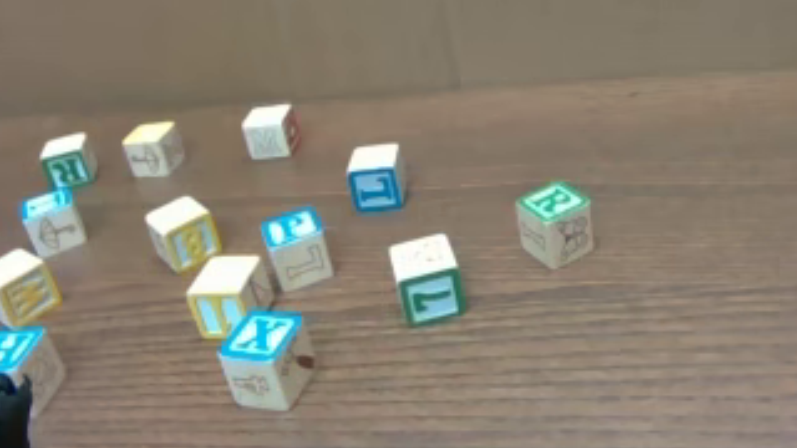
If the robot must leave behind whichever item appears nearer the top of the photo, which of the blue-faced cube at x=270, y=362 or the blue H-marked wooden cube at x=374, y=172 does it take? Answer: the blue-faced cube
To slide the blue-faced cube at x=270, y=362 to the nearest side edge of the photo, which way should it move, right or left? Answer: left
